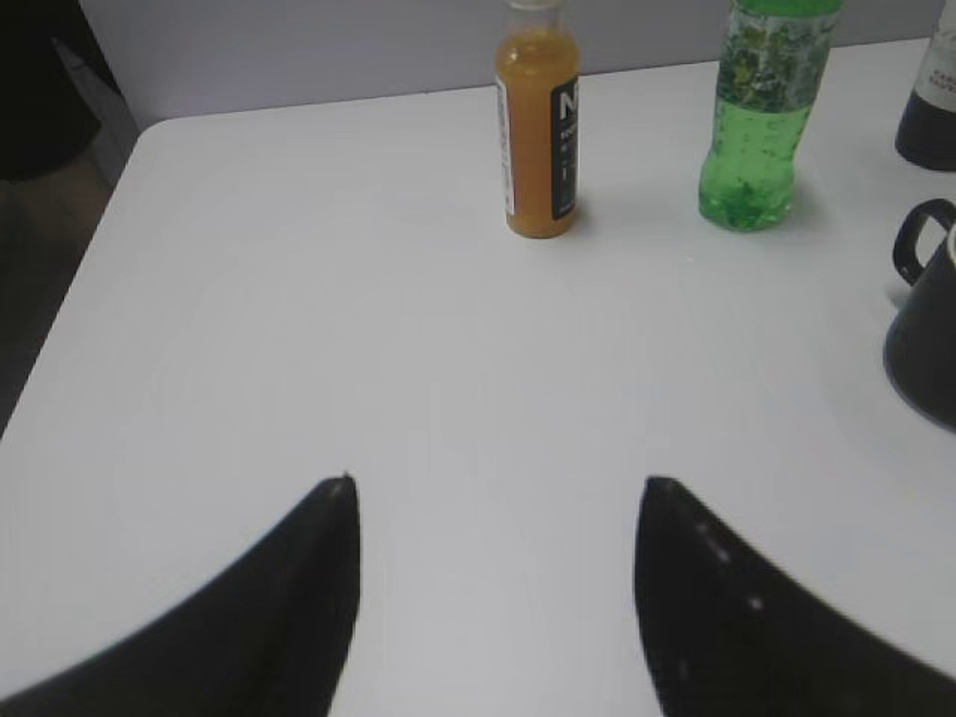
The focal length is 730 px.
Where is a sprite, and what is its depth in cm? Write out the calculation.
Pixel: (761, 118)
Opposite edges: (714, 101), (807, 119)
Size in the image = sqrt((807 - 714)^2 + (119 - 101)^2) = 95 px
Actual size: about 5.1 cm
Distance = focal length * actual size / size in the image = 730 * 5.1 / 95 = 39.2 cm
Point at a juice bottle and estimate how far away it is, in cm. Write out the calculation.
Pixel: (537, 127)
Opposite edges: (498, 119), (577, 119)
Size in the image = 577 - 498 = 79 px
Actual size: about 4.6 cm
Distance = focal length * actual size / size in the image = 730 * 4.6 / 79 = 42.5 cm
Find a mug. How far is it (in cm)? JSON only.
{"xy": [926, 306], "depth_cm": 34.2}
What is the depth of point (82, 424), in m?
0.390
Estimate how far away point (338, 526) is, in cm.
10.3
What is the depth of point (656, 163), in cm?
53.2
